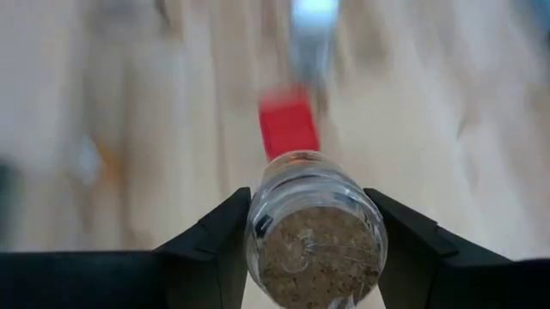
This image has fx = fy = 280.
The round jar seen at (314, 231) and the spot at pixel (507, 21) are 459mm apart.
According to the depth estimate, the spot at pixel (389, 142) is 320mm from the camera.
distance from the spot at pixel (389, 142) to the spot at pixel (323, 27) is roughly 148mm
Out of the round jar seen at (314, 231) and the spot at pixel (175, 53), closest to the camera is the round jar seen at (314, 231).
